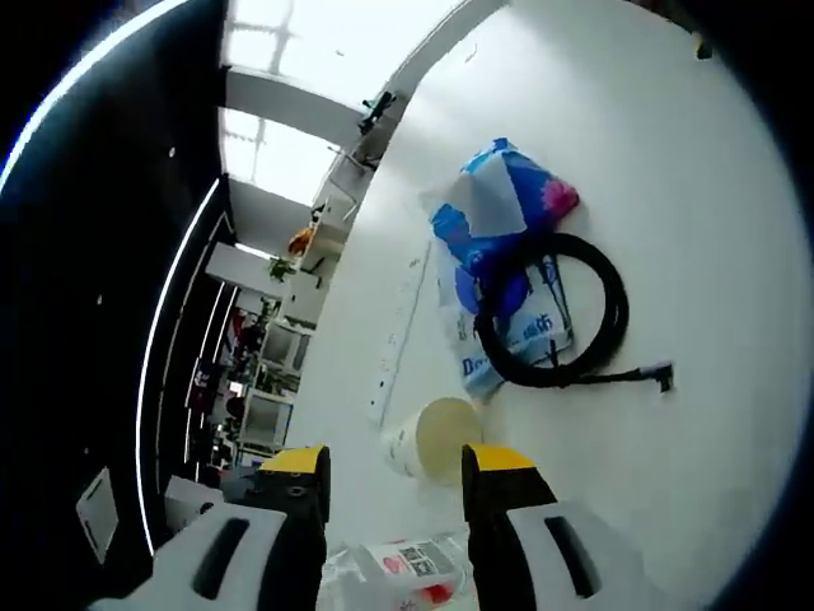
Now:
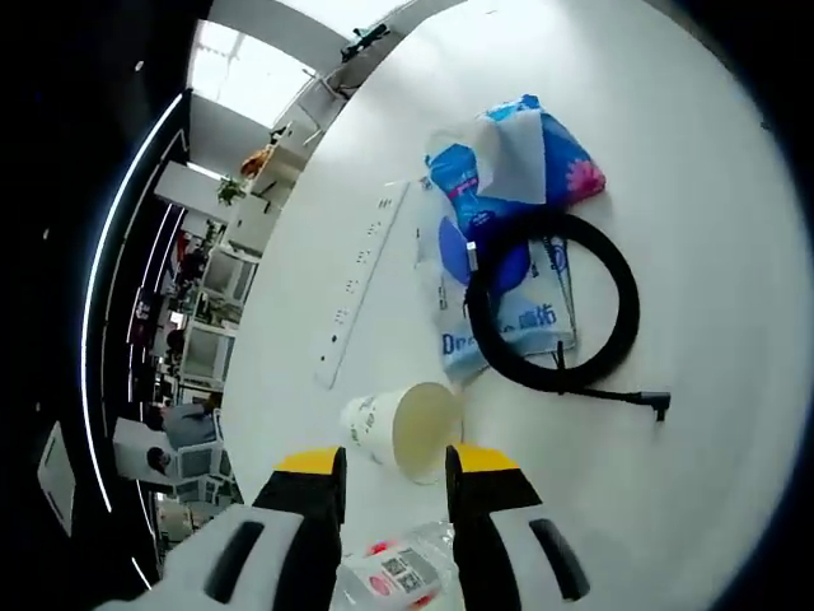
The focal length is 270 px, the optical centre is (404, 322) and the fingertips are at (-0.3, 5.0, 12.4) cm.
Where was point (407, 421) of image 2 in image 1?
[429, 428]
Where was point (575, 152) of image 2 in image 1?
[543, 176]
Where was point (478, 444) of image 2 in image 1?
[496, 446]
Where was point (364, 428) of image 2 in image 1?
[397, 443]
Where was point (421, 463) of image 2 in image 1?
[445, 468]
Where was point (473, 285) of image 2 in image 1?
[482, 313]
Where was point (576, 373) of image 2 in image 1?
[575, 366]
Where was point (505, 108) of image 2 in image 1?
[478, 158]
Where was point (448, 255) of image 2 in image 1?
[462, 294]
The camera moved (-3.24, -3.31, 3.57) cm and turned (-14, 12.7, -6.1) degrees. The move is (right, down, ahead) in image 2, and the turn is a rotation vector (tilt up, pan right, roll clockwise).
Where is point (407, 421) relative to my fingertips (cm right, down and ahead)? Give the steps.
In image 1: (429, 428)
Lens distortion: small
With the camera's turn undone = (429, 428) rotated by (14, -12.7, 6.1) degrees = (362, 356)
Shift in y = 356 - 421 = -65 px
Pixels from centre = 356 - 322 = 34 px
Depth = (focal length * move down - pixels from centre * move ahead) / shift = (270 * (-3.31) - 34 * 3.57) / (-65) = (-893.7 - 121.38) / (-65) = -1015.08 / (-65) = 15.6 cm
Right of the camera ~ 0.2 cm
Down from the camera ~ 6.0 cm
Offset = (right, down, depth) - fingertips = (0.2, 6.0, 15.6) - (-0.3, 5.0, 12.4) = (0.5, 1.0, 3.2) cm
Between the fingers? no
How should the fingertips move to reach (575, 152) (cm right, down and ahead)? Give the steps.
In image 1: (543, 176)
Lens distortion: too large to triangulate
Depth by eye ~ 13.8 cm
Right of the camera ~ 12.6 cm
Down from the camera ~ -12.6 cm
Offset = (right, down, depth) - fingertips = (12.6, -12.6, 13.8) - (-0.3, 5.0, 12.4) = (12.9, -17.6, 1.4) cm
Between the fingers? no
